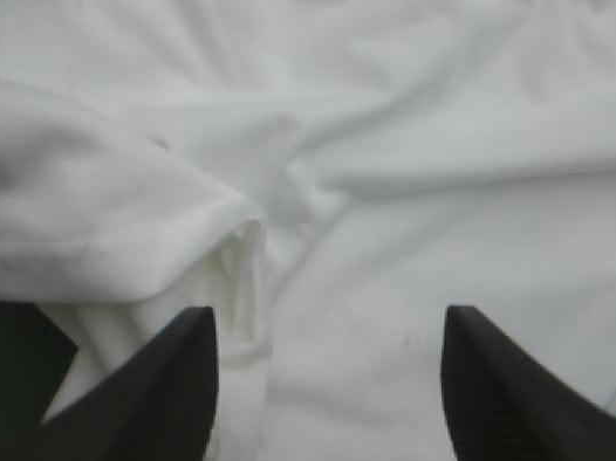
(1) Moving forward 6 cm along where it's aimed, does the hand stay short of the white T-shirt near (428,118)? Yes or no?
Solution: Yes
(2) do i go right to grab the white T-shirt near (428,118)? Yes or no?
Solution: Yes
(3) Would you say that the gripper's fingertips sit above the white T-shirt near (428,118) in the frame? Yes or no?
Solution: No
